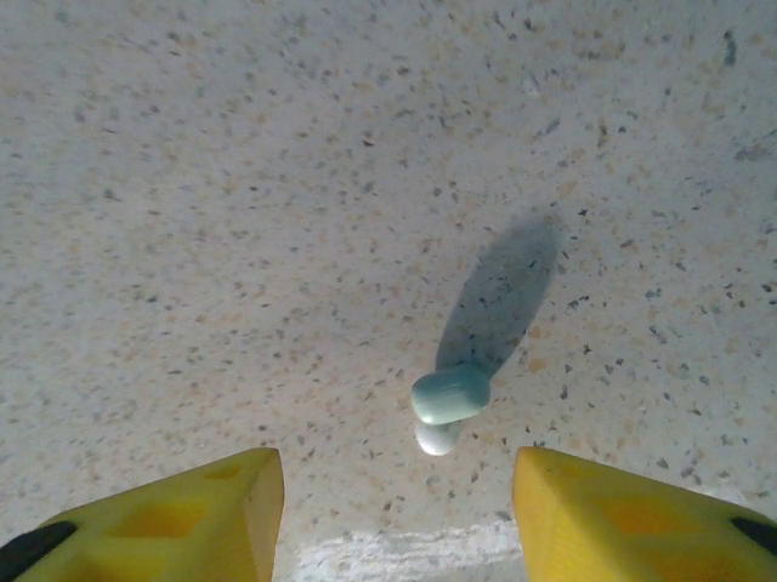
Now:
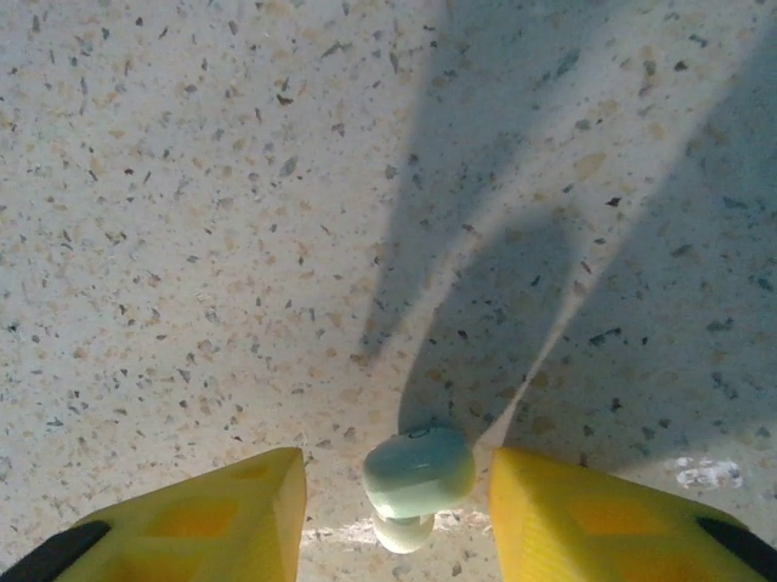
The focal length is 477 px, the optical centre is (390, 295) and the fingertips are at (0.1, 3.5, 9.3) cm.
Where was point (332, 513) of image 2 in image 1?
[383, 436]
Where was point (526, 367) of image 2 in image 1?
[525, 323]
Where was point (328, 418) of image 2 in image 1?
[385, 363]
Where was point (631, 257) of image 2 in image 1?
[595, 248]
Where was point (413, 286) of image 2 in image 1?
[449, 268]
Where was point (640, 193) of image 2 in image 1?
[599, 207]
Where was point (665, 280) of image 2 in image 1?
[617, 263]
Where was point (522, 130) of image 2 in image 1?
[524, 166]
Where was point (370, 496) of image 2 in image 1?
[418, 409]
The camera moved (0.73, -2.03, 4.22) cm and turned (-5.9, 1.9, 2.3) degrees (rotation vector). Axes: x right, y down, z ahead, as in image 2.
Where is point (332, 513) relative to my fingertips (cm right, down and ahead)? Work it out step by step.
Same point in image 1: (383, 436)
Lens distortion: small
Corrected for the turn = (383, 436) rotated by (5.9, -1.9, -2.3) degrees = (372, 385)
Disparity in y = 385 - 513 = -128 px
Pixels from centre = 385 - 295 = 90 px
Depth = (focal length * move down - pixels from centre * move ahead) / disparity = (477 * (-2.03) - 90 * 4.22) / (-128) = (-968.31 - 379.8) / (-128) = -1348.11 / (-128) = 10.5 cm
Right of the camera = (x - centre x) * depth / focal length = (332 - 390) * 10.5 / 477 = -1.3 cm
Down from the camera = (y - centre y) * depth / focal length = (513 - 295) * 10.5 / 477 = 4.8 cm
From the fingertips = (right, down, depth) - fingertips = (-1.3, 4.8, 10.5) - (0.1, 3.5, 9.3) = (-1.4, 1.3, 1.2) cm
Between the fingers? maybe
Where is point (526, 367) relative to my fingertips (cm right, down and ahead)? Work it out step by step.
Same point in image 1: (525, 323)
Lens distortion: small
Corrected for the turn = (525, 323) rotated by (5.9, -1.9, -2.3) degrees = (508, 269)
Disparity in y = 269 - 367 = -98 px
Pixels from centre = 269 - 295 = -26 px
Depth = (focal length * move down - pixels from centre * move ahead) / disparity = (477 * (-2.03) - (-26) * 4.22) / (-98) = (-968.31 - (-109.72)) / (-98) = -858.59 / (-98) = 8.8 cm
Right of the camera = (x - centre x) * depth / focal length = (526 - 390) * 8.8 / 477 = 2.5 cm
Down from the camera = (y - centre y) * depth / focal length = (367 - 295) * 8.8 / 477 = 1.3 cm
From the fingertips = (right, down, depth) - fingertips = (2.5, 1.3, 8.8) - (0.1, 3.5, 9.3) = (2.4, -2.2, -0.5) cm
Between the fingers? no
